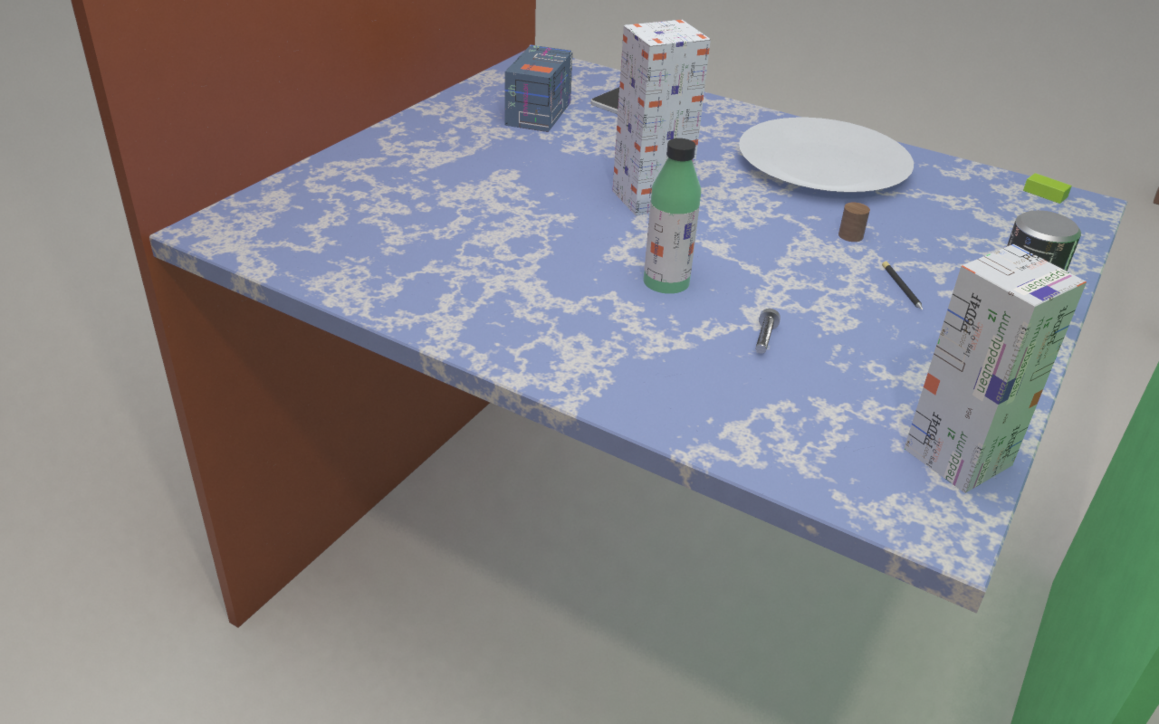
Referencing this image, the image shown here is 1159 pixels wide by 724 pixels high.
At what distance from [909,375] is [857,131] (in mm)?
583

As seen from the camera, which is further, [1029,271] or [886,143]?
[886,143]

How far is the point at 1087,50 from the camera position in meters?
4.09

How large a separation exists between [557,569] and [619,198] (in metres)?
0.72

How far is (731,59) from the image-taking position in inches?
150.89

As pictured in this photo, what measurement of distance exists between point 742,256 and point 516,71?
469 mm

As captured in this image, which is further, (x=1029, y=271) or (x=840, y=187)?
(x=840, y=187)

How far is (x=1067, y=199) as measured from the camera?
1385mm

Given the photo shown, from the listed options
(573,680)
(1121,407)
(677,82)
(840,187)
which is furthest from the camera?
(1121,407)

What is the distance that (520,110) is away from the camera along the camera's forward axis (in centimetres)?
148.2

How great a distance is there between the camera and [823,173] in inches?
55.49

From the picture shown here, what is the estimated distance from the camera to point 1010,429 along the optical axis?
0.89 meters

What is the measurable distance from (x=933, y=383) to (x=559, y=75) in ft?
2.68

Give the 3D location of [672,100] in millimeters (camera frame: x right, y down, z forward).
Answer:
(112, -316, 1215)

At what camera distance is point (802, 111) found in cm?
344.8

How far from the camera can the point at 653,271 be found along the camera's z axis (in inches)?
44.82

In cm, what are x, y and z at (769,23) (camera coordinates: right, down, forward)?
(79.0, -140.9, 419.1)
